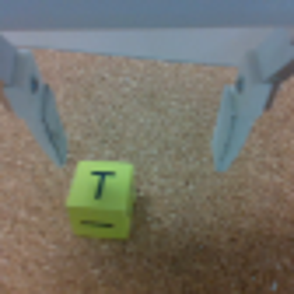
Width across the yellow block, please. Report lengths in m. Answer: 0.036
Give me the range from the camera to the yellow block. Report lengths in m. Answer: 0.214
